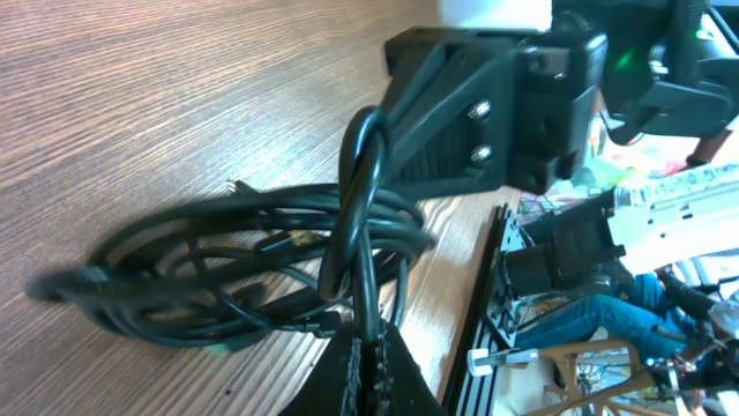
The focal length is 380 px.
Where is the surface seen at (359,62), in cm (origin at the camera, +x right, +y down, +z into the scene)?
(-1.3, -17.7, 45.4)

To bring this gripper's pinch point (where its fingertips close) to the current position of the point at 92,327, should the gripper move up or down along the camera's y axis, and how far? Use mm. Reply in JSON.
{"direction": "down", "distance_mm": 27}

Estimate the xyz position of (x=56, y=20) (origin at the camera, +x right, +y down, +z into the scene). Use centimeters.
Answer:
(-18.8, -11.3, 22.2)

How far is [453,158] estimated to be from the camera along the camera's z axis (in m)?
0.155

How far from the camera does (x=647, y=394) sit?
62.63 inches

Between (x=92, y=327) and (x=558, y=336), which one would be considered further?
(x=558, y=336)

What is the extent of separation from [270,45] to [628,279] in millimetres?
443

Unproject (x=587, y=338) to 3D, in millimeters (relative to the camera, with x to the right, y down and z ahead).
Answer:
(979, 581, 1674)

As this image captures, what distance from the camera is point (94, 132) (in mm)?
218

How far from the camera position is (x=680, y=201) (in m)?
0.367

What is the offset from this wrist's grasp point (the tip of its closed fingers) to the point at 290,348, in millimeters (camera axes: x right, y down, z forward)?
(-56, 66, 172)

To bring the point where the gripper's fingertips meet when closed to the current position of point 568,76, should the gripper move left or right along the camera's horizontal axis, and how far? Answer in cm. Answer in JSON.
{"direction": "right", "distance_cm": 7.9}

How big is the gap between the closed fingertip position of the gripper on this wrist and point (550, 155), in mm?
118

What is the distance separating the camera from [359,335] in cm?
8.3

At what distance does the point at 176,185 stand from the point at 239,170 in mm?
50

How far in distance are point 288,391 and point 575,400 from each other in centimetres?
212.2

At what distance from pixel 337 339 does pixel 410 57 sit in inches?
5.15

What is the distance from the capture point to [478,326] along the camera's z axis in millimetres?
426

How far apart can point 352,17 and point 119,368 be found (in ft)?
1.456

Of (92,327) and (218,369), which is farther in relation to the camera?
(218,369)

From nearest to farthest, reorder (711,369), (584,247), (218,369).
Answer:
(218,369), (584,247), (711,369)

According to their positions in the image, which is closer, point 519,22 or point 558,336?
point 519,22

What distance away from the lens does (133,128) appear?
0.235 meters

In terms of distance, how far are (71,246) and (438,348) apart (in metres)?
0.327

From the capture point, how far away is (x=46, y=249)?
18.6 centimetres

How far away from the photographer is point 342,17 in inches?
18.02

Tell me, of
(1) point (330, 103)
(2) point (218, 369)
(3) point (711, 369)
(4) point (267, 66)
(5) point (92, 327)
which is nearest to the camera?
(5) point (92, 327)
